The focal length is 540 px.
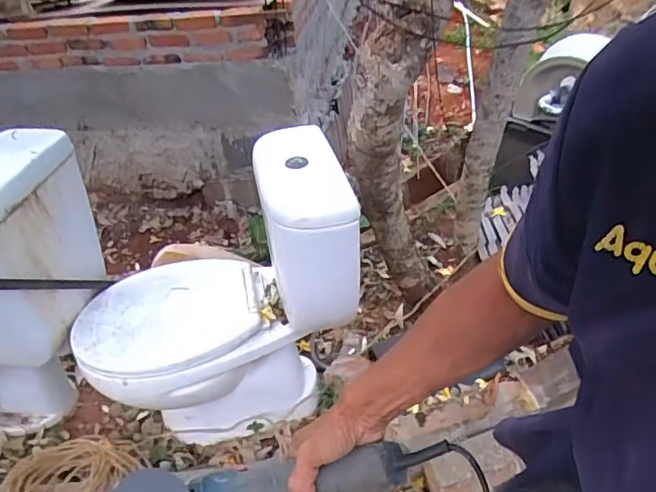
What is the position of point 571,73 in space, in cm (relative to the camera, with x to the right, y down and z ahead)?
(81.2, -57.3, 173.1)

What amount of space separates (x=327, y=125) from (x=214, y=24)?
749mm

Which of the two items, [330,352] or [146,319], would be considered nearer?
[146,319]

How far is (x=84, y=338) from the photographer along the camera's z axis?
1.17 m

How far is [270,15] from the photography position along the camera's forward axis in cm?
179.6

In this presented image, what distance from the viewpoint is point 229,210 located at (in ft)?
7.67

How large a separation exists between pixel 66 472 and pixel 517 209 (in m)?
1.38

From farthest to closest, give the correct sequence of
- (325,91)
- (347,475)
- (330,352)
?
1. (325,91)
2. (330,352)
3. (347,475)

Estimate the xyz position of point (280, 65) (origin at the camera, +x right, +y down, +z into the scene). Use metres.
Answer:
(-0.166, -0.634, 1.895)

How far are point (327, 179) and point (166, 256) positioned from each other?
1.822 ft

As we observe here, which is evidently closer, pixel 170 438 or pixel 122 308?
pixel 122 308

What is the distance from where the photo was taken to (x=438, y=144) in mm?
2827

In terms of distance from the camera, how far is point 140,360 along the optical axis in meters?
1.13

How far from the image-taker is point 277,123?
215.1cm

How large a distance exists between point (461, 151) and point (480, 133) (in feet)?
5.50

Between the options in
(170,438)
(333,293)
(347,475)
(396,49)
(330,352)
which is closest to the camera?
(347,475)

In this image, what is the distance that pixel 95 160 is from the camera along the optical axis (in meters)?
2.15

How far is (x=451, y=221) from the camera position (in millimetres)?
2000

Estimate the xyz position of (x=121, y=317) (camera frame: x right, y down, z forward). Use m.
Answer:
(-0.456, 0.158, 1.221)

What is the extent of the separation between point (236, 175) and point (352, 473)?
6.120 ft

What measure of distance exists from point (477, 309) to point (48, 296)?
36.87 inches

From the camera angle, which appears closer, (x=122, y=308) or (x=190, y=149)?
(x=122, y=308)

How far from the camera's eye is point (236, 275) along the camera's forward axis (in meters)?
1.32
